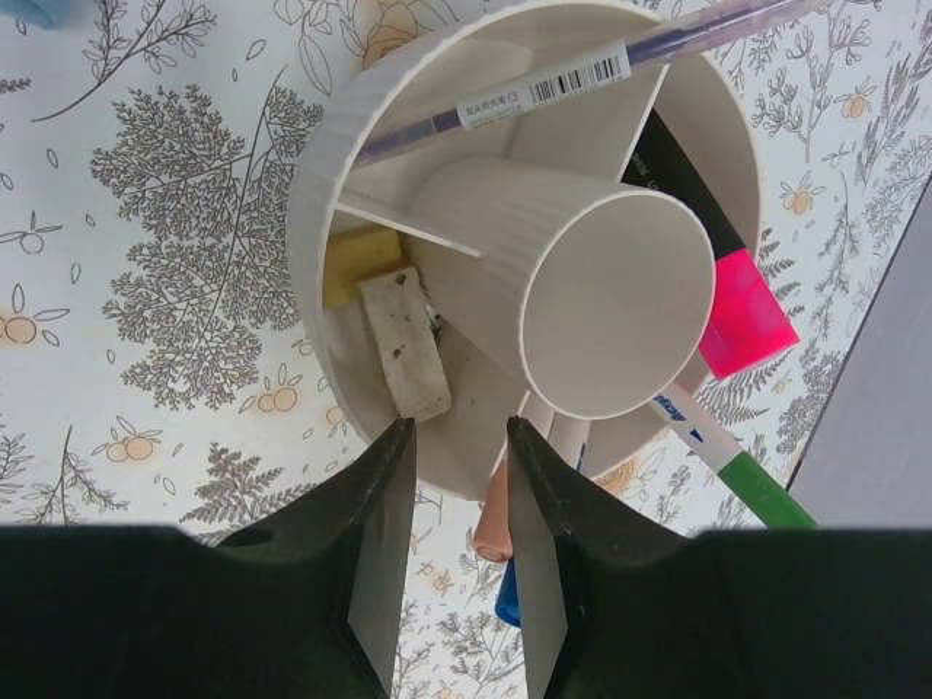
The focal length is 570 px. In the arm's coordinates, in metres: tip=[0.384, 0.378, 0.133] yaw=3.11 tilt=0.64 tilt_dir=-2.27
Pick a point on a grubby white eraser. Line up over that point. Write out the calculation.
Grubby white eraser: pixel (407, 342)
Spot straight below the gripper: (392, 353)
Offset right in the image ≈ 0.006 m
Offset up in the image ≈ 0.003 m
Image right, in the arm's axes = (cos(yaw), sin(yaw)) = (cos(3.11), sin(3.11)) = (-1.000, 0.032)
Image up, in the arm's axes = (-sin(yaw), cos(yaw)) = (-0.032, -1.000)
Move = offset right × image right + offset up × image up = 0.006 × (-1.000, 0.032) + 0.003 × (-0.032, -1.000) = (-0.006, -0.003) m
Goal = tip + move = (0.384, 0.378) + (-0.006, -0.003) = (0.378, 0.375) m
Length of the move = √((-0.006)² + (-0.003)²) = 0.007 m
Lined up to begin with (within 0.02 m)? 0.007 < 0.02, so yes
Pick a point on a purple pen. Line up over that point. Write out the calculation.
Purple pen: pixel (554, 80)
Spot straight below the gripper: (392, 353)
Offset right in the image ≈ 0.038 m
Offset up in the image ≈ 0.085 m
Image right, in the arm's axes = (cos(yaw), sin(yaw)) = (cos(3.11), sin(3.11)) = (-1.000, 0.032)
Image up, in the arm's axes = (-sin(yaw), cos(yaw)) = (-0.032, -1.000)
Move = offset right × image right + offset up × image up = 0.038 × (-1.000, 0.032) + 0.085 × (-0.032, -1.000) = (-0.041, -0.084) m
Goal = tip + move = (0.384, 0.378) + (-0.041, -0.084) = (0.343, 0.294) m
Length of the move = √((-0.041)² + (-0.084)²) = 0.093 m
Lined up to begin with (within 0.02 m)? 0.093 ≥ 0.02, so no
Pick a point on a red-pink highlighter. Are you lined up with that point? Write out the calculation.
Red-pink highlighter: pixel (743, 312)
Spot straight below the gripper: (392, 353)
Offset right in the image ≈ 0.088 m
Offset up in the image ≈ 0.023 m
Image right, in the arm's axes = (cos(yaw), sin(yaw)) = (cos(3.11), sin(3.11)) = (-1.000, 0.032)
Image up, in the arm's axes = (-sin(yaw), cos(yaw)) = (-0.032, -1.000)
Move = offset right × image right + offset up × image up = 0.088 × (-1.000, 0.032) + 0.023 × (-0.032, -1.000) = (-0.089, -0.020) m
Goal = tip + move = (0.384, 0.378) + (-0.089, -0.020) = (0.295, 0.358) m
Length of the move = √((-0.089)² + (-0.020)²) = 0.091 m
Lined up (within 0.02 m)? 0.091 ≥ 0.02, so no
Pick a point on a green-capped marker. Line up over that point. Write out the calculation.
Green-capped marker: pixel (757, 488)
Spot straight below the gripper: (392, 353)
Offset right in the image ≈ 0.095 m
Offset up in the image ≈ -0.034 m
Image right, in the arm's axes = (cos(yaw), sin(yaw)) = (cos(3.11), sin(3.11)) = (-1.000, 0.032)
Image up, in the arm's axes = (-sin(yaw), cos(yaw)) = (-0.032, -1.000)
Move = offset right × image right + offset up × image up = 0.095 × (-1.000, 0.032) + (-0.034) × (-0.032, -1.000) = (-0.094, 0.037) m
Goal = tip + move = (0.384, 0.378) + (-0.094, 0.037) = (0.290, 0.415) m
Length of the move = √((-0.094)² + 0.037²) = 0.101 m
Lined up to begin with (within 0.02 m)? 0.101 ≥ 0.02, so no
